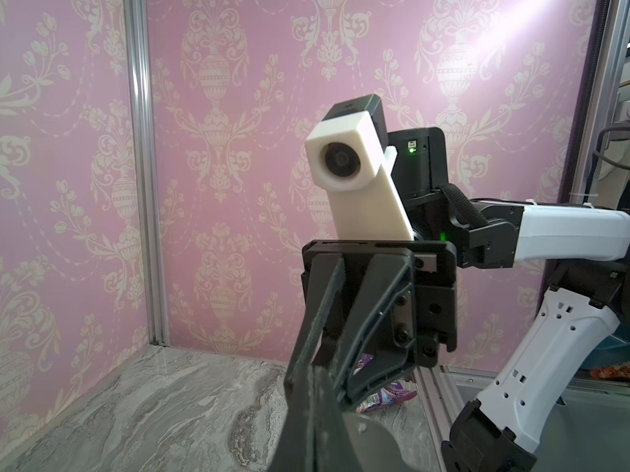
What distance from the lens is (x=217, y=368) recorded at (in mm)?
664

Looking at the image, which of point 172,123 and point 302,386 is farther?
point 172,123

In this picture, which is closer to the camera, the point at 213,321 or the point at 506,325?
the point at 506,325

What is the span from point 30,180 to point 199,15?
0.486 m

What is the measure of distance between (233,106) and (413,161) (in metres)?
0.577

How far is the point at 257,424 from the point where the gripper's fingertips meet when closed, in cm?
52.7

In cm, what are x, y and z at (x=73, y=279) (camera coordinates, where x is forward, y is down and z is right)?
(55.5, 8.4, -50.7)

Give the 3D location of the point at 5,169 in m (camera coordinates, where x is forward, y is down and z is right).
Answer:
(0.432, -0.102, -0.509)

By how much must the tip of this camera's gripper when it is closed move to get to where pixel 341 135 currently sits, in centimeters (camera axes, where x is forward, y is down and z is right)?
(3.4, -9.5, 1.4)

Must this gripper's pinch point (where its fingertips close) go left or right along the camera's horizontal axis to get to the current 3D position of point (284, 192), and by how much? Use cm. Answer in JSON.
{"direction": "left", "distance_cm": 7.7}

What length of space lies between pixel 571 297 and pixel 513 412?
15.6cm

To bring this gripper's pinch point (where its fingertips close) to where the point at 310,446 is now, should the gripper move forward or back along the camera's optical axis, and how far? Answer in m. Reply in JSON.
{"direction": "back", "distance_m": 0.030}

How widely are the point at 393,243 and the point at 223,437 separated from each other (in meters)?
0.522

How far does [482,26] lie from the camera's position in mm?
543

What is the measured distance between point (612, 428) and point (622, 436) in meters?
0.015

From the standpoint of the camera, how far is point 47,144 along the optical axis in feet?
1.601

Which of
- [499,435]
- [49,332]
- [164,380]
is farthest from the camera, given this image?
[164,380]

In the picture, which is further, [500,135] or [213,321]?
[213,321]

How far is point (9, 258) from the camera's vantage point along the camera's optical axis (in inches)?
17.64

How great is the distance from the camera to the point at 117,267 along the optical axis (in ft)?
2.157

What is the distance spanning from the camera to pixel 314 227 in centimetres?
68.1

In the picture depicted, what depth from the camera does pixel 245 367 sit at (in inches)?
26.41

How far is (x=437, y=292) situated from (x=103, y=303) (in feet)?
2.468

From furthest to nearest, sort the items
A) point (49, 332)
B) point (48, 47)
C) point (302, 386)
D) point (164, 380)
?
point (164, 380), point (49, 332), point (48, 47), point (302, 386)

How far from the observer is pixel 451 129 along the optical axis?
58.9cm

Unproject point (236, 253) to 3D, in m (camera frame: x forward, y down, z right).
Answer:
(0.728, 0.044, -0.216)

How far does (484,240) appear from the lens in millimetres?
225
